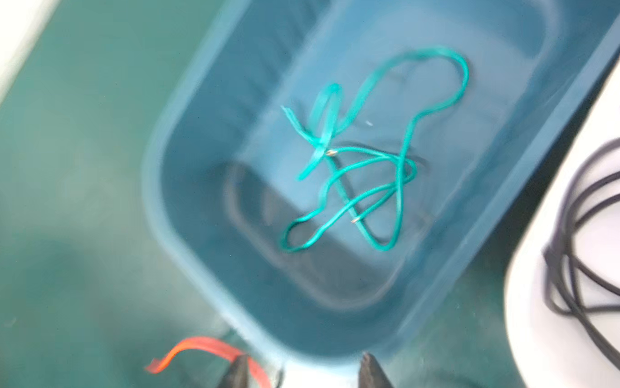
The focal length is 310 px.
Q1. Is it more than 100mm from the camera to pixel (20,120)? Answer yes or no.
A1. Yes

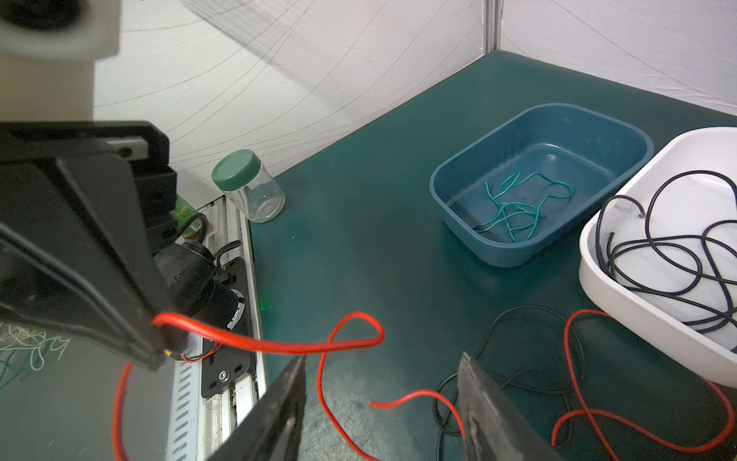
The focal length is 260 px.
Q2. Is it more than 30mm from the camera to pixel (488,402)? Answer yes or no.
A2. Yes

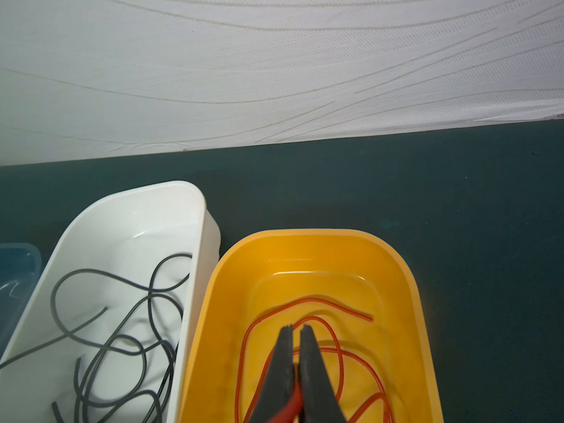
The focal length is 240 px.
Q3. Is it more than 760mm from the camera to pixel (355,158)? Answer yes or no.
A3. No

